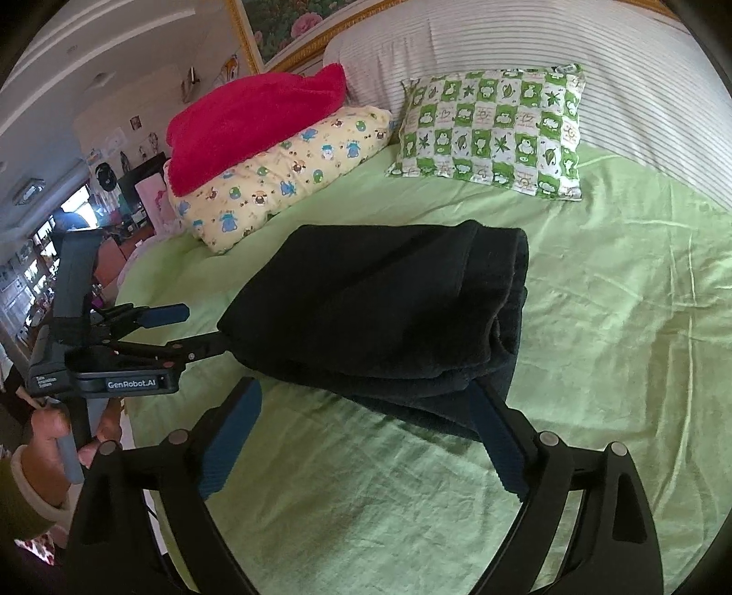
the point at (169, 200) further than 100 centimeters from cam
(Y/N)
N.
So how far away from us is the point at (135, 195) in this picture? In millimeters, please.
From where the picture was taken, the point at (135, 195) is about 1750 millimeters away.
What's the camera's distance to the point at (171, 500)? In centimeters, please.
From where the picture was taken, the point at (171, 500) is about 4.4 centimeters away.
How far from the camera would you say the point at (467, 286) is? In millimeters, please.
The point at (467, 286) is at a depth of 164 millimeters.
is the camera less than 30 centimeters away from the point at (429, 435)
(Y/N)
Y.
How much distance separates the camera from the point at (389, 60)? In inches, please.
The distance between the lens and the point at (389, 60) is 16.9 inches.
